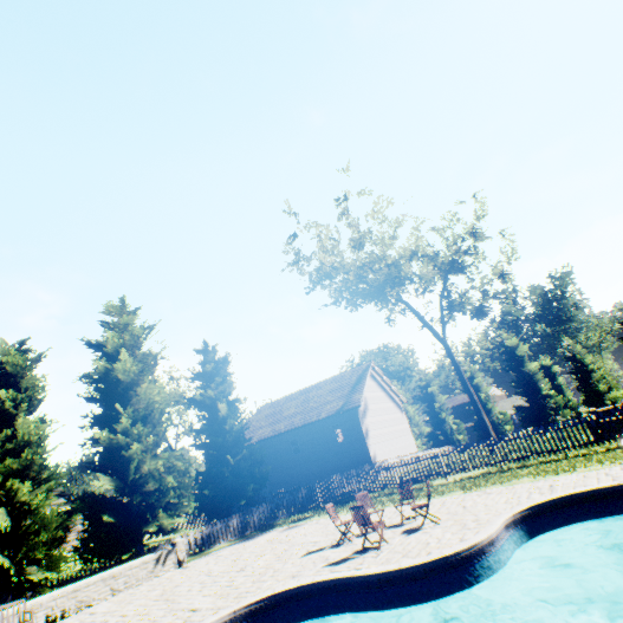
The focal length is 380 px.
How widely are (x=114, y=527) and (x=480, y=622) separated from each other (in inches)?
612

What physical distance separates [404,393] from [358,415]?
43945 millimetres

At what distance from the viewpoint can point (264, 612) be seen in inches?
327

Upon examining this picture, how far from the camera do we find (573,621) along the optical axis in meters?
9.12

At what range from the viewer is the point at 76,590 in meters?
12.0

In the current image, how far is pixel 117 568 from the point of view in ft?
43.4

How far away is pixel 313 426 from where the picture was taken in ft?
117

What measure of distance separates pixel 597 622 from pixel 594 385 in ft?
126

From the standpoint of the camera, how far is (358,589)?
8145 millimetres

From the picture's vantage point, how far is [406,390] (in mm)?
74396

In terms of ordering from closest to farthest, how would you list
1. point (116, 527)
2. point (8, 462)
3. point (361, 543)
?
point (361, 543) < point (8, 462) < point (116, 527)

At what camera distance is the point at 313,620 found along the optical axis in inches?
327

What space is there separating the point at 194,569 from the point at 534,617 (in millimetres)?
11035

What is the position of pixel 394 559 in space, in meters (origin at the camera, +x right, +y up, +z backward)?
(1.87, -5.67, -8.63)

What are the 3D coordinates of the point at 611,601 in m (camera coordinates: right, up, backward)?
(7.25, -7.04, -9.36)

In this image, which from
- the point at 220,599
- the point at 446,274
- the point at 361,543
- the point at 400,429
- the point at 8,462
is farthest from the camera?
the point at 400,429

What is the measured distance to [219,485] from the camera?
22507 millimetres

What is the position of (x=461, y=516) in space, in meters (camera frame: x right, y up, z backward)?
(4.29, -5.90, -10.97)

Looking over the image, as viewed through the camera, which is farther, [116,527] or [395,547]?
[116,527]

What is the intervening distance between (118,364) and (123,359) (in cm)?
63

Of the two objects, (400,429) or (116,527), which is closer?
(116,527)

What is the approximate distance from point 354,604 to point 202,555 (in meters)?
11.5

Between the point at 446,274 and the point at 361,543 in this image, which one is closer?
the point at 361,543
